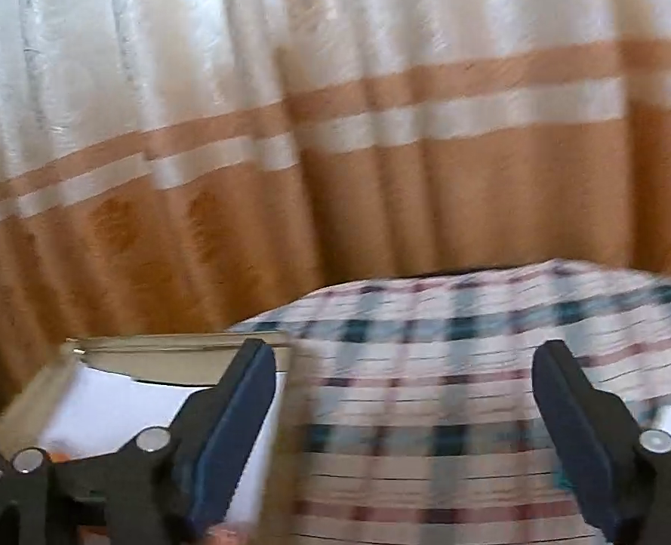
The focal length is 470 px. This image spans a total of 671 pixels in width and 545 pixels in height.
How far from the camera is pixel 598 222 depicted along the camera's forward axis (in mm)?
364

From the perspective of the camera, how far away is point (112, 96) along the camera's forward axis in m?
0.553

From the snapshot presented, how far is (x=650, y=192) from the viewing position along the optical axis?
380 mm

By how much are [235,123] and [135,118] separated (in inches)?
4.75

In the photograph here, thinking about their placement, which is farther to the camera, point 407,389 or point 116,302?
point 116,302

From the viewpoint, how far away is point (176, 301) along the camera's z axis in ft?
2.237

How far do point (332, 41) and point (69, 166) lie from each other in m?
0.399

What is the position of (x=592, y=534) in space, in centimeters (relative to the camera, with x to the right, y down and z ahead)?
(11.3, 12.7, 16.7)

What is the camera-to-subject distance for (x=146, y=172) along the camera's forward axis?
2.001 ft

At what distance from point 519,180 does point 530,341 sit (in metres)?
0.166

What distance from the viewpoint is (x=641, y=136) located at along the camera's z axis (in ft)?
1.188

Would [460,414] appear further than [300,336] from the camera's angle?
No

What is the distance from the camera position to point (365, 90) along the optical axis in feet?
1.345

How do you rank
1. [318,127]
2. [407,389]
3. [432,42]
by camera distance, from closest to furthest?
[407,389] < [432,42] < [318,127]

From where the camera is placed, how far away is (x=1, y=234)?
0.711 metres

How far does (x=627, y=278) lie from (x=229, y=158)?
1.460 feet

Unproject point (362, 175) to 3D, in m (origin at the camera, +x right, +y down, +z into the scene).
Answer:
(0.026, -0.095, 0.449)

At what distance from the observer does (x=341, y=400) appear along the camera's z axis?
30.8 cm

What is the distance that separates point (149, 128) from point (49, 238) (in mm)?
330

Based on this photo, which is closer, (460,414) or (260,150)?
(460,414)

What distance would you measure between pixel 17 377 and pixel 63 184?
0.568 meters

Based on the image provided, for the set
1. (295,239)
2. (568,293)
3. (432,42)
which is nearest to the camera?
(568,293)

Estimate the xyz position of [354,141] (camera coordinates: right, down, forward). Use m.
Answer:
(0.017, -0.126, 0.437)
